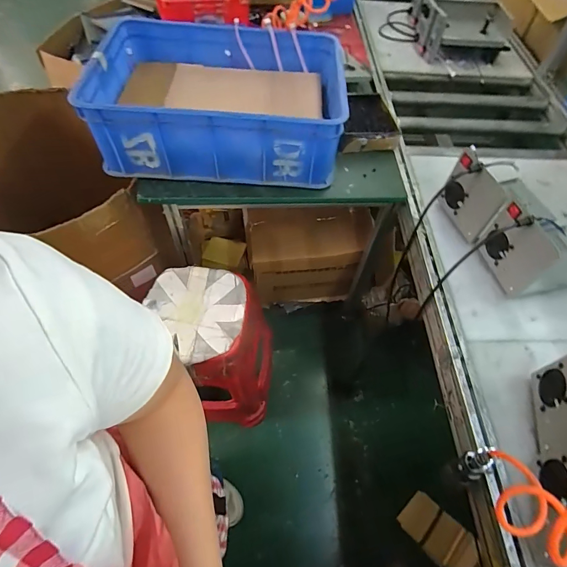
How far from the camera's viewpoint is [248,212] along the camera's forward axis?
131.0cm

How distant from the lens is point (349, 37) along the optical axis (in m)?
1.42

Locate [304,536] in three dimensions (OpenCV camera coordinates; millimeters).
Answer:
(68, 801, 1151)

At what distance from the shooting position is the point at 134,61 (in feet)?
3.38

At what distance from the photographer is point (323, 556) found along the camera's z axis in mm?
1119

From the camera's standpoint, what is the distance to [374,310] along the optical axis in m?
1.52

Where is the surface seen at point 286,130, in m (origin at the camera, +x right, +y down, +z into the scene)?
(0.007, -0.345, 0.804)

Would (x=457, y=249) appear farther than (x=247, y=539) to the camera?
No

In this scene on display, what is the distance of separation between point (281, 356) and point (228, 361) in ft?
1.89

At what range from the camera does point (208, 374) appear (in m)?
0.97

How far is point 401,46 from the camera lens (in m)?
1.39

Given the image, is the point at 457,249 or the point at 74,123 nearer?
the point at 457,249

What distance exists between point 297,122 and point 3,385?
764mm

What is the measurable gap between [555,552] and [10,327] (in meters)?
0.50

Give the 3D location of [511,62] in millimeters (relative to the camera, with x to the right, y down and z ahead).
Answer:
(878, -852, 1355)

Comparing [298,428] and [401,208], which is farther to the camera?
[298,428]

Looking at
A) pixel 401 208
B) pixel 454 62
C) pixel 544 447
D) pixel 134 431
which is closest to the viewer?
pixel 134 431

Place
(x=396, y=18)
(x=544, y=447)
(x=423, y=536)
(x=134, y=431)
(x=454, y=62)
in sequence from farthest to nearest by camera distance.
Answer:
(x=396, y=18) > (x=454, y=62) > (x=423, y=536) > (x=544, y=447) > (x=134, y=431)

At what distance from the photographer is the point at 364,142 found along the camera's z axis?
100.2 cm

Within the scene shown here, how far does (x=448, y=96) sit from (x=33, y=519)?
5.048 feet

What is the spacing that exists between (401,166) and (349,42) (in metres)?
0.70

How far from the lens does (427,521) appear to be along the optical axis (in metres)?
1.17

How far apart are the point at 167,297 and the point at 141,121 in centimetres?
44.8
